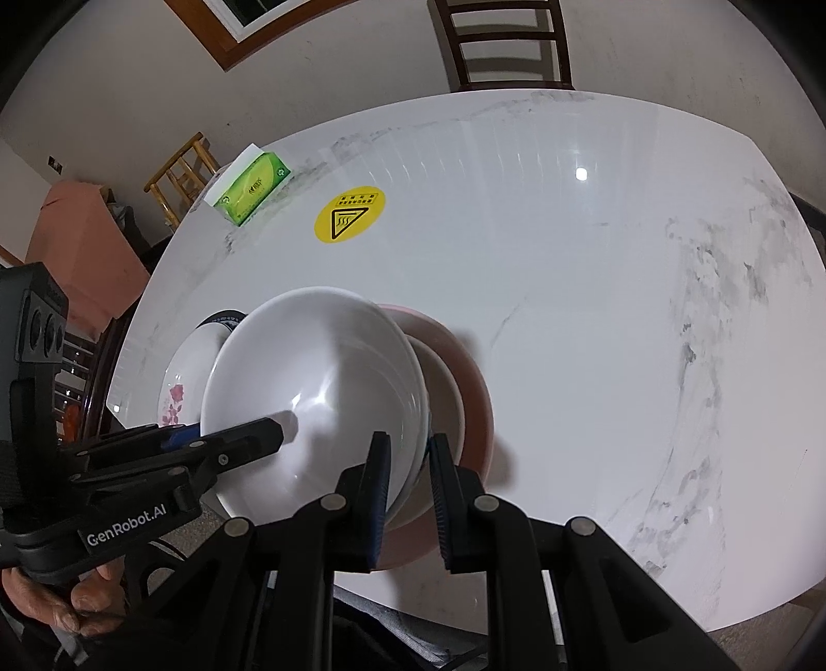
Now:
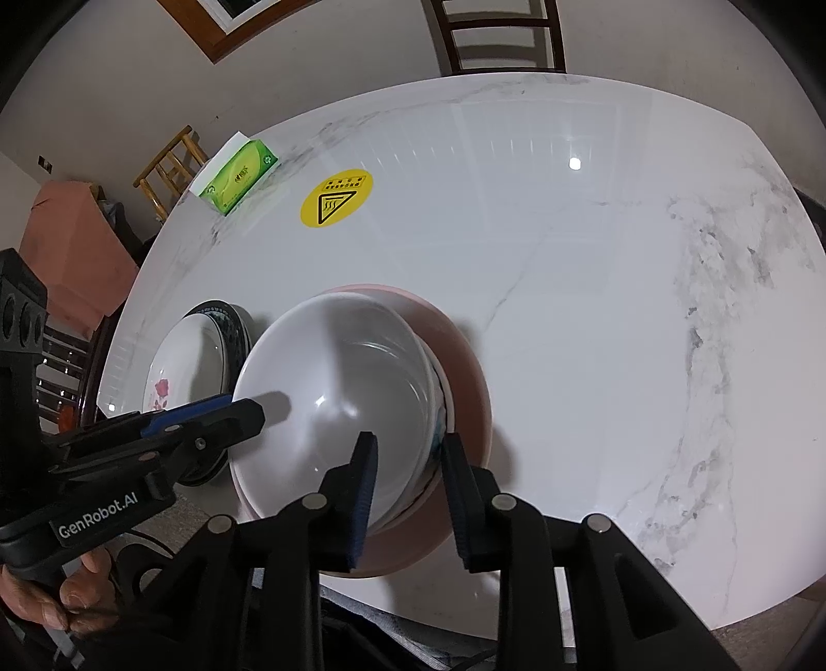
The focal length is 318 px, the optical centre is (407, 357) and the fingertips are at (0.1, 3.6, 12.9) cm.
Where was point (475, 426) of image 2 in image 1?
[476, 435]
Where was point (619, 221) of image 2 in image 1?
[620, 240]
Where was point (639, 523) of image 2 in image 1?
[631, 528]
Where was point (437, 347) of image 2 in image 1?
[444, 364]
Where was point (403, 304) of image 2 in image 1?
[410, 321]
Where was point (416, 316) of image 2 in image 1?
[426, 336]
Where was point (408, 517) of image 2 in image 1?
[416, 515]
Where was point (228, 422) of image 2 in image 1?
[249, 440]
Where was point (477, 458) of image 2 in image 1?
[477, 464]
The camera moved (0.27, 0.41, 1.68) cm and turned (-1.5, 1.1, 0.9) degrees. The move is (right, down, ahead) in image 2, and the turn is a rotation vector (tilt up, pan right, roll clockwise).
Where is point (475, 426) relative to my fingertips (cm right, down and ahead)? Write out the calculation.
Same point in image 1: (476, 435)
Lens distortion: small
Without the rotation = (476, 435) rotated by (1.5, -1.1, -0.9) degrees = (470, 425)
Shift in x = 470 − 475 = -5 px, too small to triangulate
Depth by eye ≈ 12.6 cm
Right of the camera = (x − centre x) × depth ÷ focal length = (475 − 407) × 12.6 ÷ 318 = 2.7 cm
Down from the camera = (y − centre y) × depth ÷ focal length = (426 − 357) × 12.6 ÷ 318 = 2.7 cm
Offset = (right, down, depth) − fingertips = (2.7, 2.7, 12.6) − (0.1, 3.6, 12.9) = (2.6, -0.9, -0.3) cm
Between the fingers? maybe
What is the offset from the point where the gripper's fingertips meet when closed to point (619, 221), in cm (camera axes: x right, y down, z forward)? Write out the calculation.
Same point in image 1: (620, 240)
Lens distortion: too large to triangulate
Depth by eye ≈ 21.1 cm
Right of the camera ≈ 18.4 cm
Down from the camera ≈ -11.8 cm
Offset = (right, down, depth) − fingertips = (18.4, -11.8, 21.1) − (0.1, 3.6, 12.9) = (18.3, -15.4, 8.2) cm
Between the fingers? no
